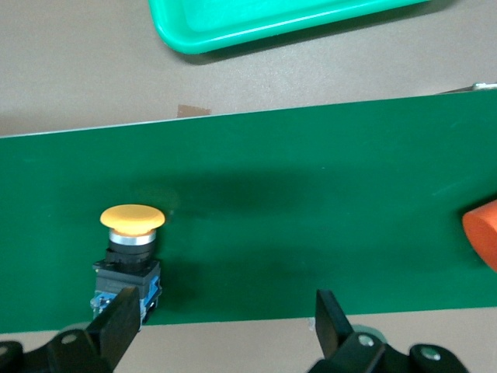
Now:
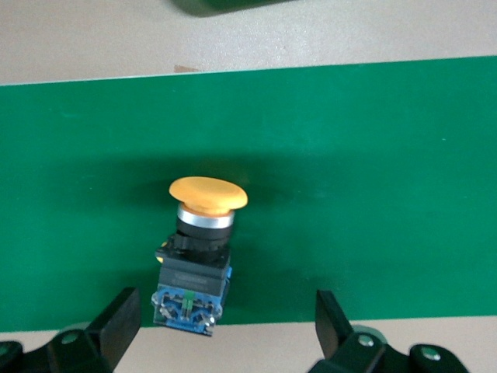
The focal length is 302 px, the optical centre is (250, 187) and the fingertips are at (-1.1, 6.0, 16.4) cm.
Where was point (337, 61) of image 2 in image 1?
[314, 96]
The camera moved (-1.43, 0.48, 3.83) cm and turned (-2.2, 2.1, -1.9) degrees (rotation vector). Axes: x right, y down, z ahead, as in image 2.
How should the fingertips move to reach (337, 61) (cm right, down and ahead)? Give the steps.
Match in image 1: (314, 96)
Lens distortion: small
Corrected for the turn = (314, 96) rotated by (2.2, -2.1, 1.9) degrees = (306, 86)
Disparity in x = 306 - 337 = -31 px
Pixels from centre = 306 - 250 = 56 px
Depth = (focal length * move right - pixels from centre * move ahead) / disparity = (302 * (-1.43) - 56 * 3.83) / (-31) = (-431.86 - 214.48) / (-31) = -646.34 / (-31) = 20.8 cm
Right of the camera = (x - centre x) * depth / focal length = (337 - 250) * 20.8 / 302 = 6.0 cm
Down from the camera = (y - centre y) * depth / focal length = (61 - 187) * 20.8 / 302 = -8.7 cm
From the fingertips = (right, down, depth) - fingertips = (6.0, -8.7, 20.8) - (-1.1, 6.0, 16.4) = (7.1, -14.7, 4.4) cm
Between the fingers? no
